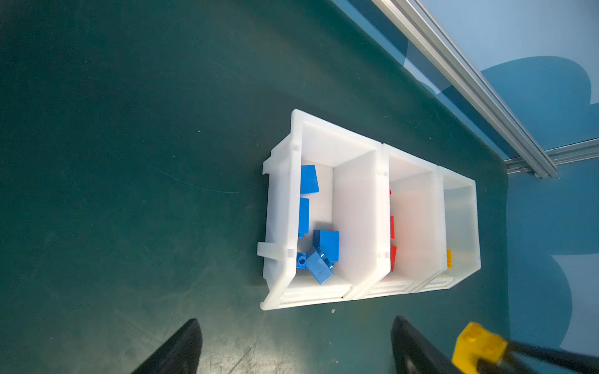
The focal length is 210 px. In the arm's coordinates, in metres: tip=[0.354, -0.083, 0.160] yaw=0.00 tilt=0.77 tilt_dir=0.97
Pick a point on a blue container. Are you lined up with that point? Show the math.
Blue container: at (281, 210)
Going straight down, the gripper lands at: (225, 271)
Gap right in the picture ≈ 0.036 m
Gap up in the picture ≈ 0.056 m
Picture right, in the arm's axes = (cos(yaw), sin(yaw)) = (cos(0.00), sin(0.00)) = (1.000, 0.000)
Picture up, in the arm's axes = (-sin(yaw), cos(yaw)) = (0.000, 1.000)
Move = gap right × picture right + gap up × picture up = 0.036 × (1.000, 0.000) + 0.056 × (0.000, 1.000) = (0.036, 0.056) m
New position = tip + move = (0.354, -0.083) + (0.036, 0.056) = (0.390, -0.027) m
Length of the move = √(0.036² + 0.056²) = 0.067 m
Lined up (within 0.02 m)? 0.067 ≥ 0.02, so no
